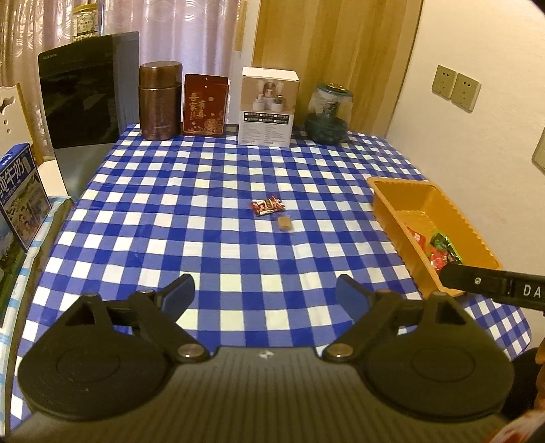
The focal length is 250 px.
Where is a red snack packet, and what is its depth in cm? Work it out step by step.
Location: (271, 205)
Opposite edges: (254, 210), (281, 202)
Apparent span = sqrt((281 - 254)^2 + (210 - 202)^2) = 28 px
Physical span: about 5.3 cm
Depth = focal length * physical span / apparent span = 250 * 5.3 / 28 = 47.3 cm
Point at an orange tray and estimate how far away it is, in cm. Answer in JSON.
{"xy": [417, 205], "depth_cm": 50.3}
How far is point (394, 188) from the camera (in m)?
0.468
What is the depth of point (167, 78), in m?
0.511
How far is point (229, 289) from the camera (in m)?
0.320
